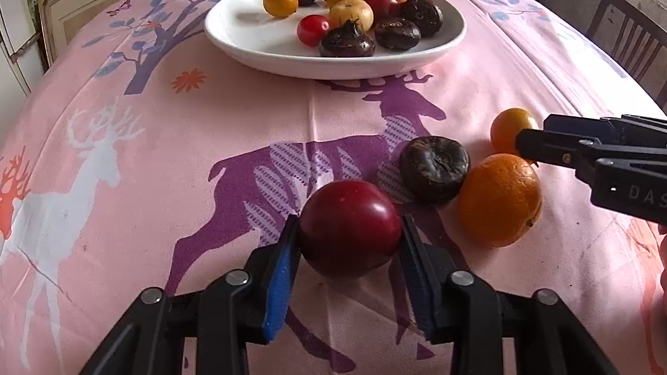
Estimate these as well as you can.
Q1. Hey, can you tell me if the red fruit @ x=351, y=229 is narrower than 2 cm? Answer yes or no.
A1. no

Q2. quick one: does the smooth orange @ x=501, y=195 move right or left to get to the red fruit @ x=351, y=229?
A2. left

Q3. Does the dark fruit @ x=436, y=165 lie farther from the camera than the white plate @ x=261, y=41, or closer to it?
A3. closer

Q4. Going by the photo, to move the white plate @ x=261, y=41 to where the smooth orange @ x=501, y=195 is, would you go right or left?
A4. right

